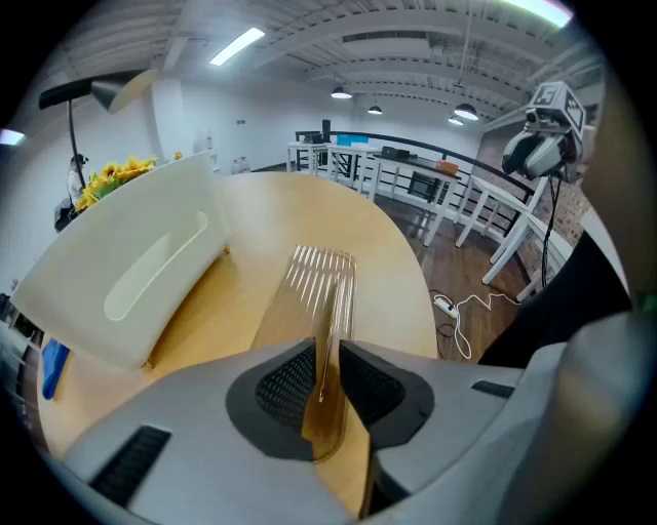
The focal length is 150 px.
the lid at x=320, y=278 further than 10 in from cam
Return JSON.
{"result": false}
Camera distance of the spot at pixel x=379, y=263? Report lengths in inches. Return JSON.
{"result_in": 8.1}
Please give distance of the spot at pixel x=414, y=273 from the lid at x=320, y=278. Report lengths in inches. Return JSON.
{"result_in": 4.8}
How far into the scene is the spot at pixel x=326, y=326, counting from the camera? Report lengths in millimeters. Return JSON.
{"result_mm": 137}
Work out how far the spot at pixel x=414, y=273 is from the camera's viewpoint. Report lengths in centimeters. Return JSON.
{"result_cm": 18.8}
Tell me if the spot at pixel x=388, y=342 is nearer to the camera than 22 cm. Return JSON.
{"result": true}
